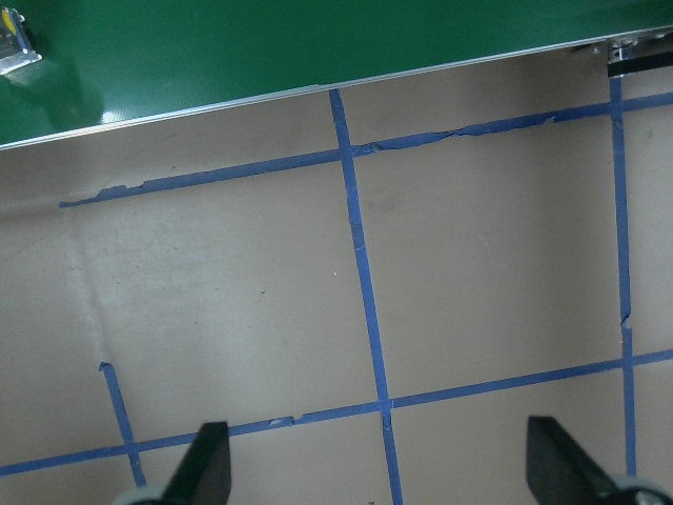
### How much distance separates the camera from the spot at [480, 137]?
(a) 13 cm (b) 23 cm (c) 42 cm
c

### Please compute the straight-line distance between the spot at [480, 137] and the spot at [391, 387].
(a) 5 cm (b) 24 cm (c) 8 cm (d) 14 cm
b

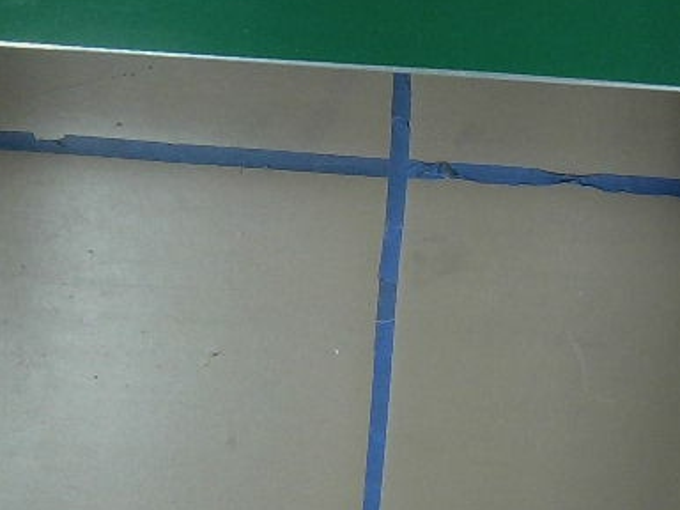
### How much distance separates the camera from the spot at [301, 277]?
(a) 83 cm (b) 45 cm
b

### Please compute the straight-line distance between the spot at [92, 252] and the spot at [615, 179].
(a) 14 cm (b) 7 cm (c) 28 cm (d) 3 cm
c

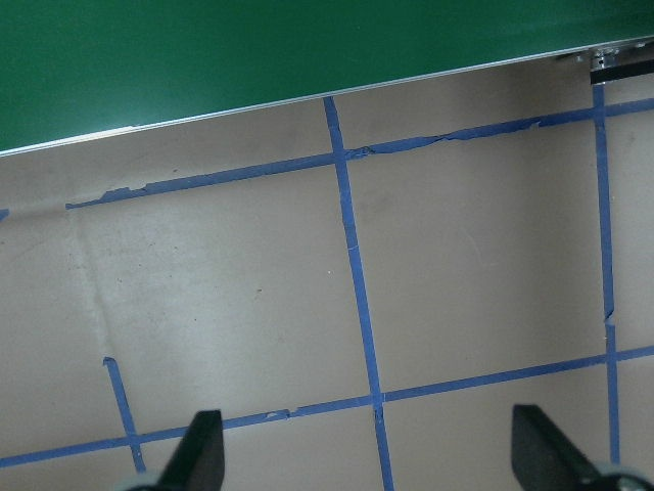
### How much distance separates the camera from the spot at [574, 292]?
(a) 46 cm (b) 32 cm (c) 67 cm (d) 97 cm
a

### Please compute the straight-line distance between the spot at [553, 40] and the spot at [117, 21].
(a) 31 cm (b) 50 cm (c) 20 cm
a

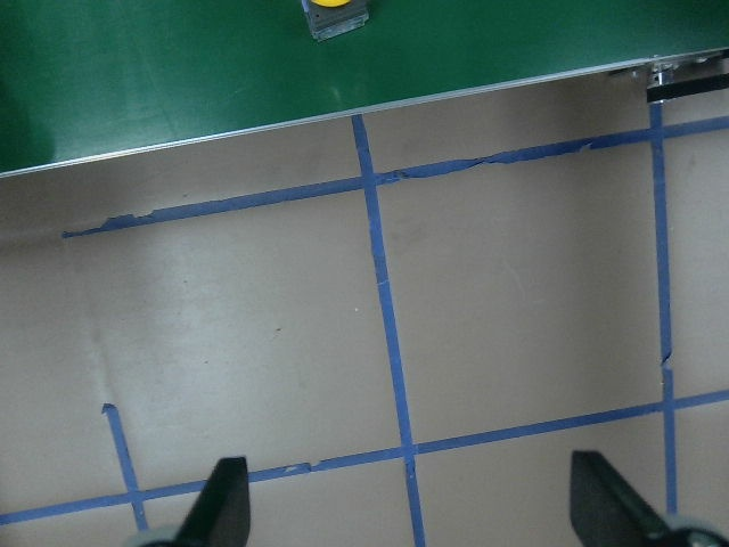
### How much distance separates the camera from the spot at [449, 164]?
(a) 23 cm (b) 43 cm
b

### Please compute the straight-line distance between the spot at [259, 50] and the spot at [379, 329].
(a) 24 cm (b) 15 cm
a

